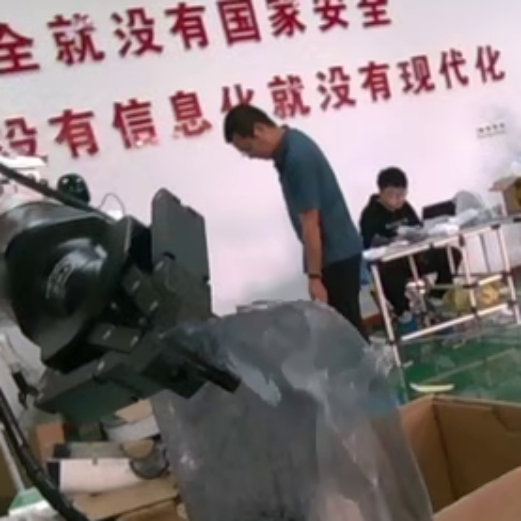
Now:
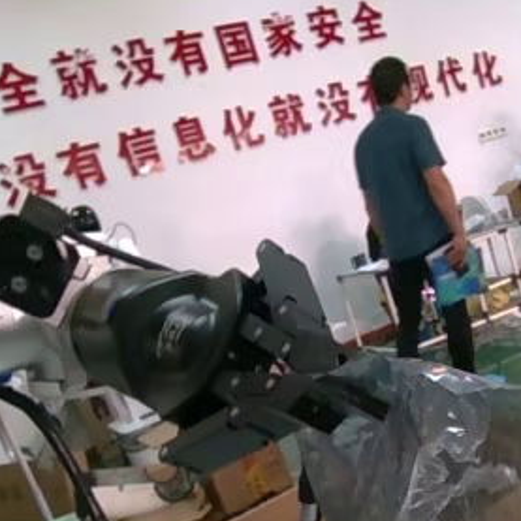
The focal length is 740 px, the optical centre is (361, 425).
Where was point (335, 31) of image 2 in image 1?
[340, 14]
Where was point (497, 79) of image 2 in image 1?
[499, 75]
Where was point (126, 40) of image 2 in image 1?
[127, 8]
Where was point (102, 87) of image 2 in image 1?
[99, 55]
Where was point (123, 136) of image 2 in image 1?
[118, 106]
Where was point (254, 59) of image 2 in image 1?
[256, 37]
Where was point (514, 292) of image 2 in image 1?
[503, 289]
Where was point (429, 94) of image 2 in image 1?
[431, 85]
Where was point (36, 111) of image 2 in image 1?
[30, 75]
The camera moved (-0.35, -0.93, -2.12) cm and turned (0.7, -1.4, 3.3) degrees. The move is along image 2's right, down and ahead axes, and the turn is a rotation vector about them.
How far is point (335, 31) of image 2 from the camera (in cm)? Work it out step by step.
In image 1: (340, 14)
Lens distortion: too large to triangulate
Depth ≈ 519.1 cm
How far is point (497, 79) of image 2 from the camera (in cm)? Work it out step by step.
In image 1: (499, 75)
Lens distortion: small
Without the rotation = (499, 75) rotated by (-0.7, 1.4, -3.3) degrees = (497, 77)
Disparity in y = 77 - 79 = -2 px, too small to triangulate
Depth ≈ 570.9 cm
